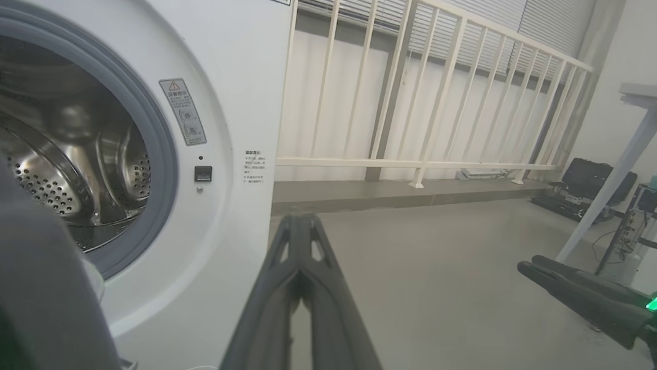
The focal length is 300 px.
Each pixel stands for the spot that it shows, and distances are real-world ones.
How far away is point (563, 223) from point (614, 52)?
142.9 centimetres

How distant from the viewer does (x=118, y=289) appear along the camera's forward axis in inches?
15.16

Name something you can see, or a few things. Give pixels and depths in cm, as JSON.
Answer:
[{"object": "pale railing", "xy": [406, 75], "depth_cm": 163.4}]

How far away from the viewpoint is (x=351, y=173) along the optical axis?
1.837 metres

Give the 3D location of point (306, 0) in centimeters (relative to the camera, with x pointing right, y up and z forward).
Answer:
(-8.9, 76.5, 124.5)

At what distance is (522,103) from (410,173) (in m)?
0.957

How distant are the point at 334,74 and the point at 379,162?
547 mm

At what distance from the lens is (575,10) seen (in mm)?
2093

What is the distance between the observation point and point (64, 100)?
545mm

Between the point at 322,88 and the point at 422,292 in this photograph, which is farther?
the point at 322,88

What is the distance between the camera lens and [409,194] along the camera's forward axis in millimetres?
1758

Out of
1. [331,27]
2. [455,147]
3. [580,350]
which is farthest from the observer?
[455,147]

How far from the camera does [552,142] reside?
2490 mm

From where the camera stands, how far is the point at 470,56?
1.727m

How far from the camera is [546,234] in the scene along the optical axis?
68.33 inches

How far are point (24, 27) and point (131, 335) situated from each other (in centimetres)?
38.7

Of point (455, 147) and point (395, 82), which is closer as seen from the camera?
point (395, 82)

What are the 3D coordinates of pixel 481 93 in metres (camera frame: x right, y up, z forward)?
(0.937, 0.558, 1.900)
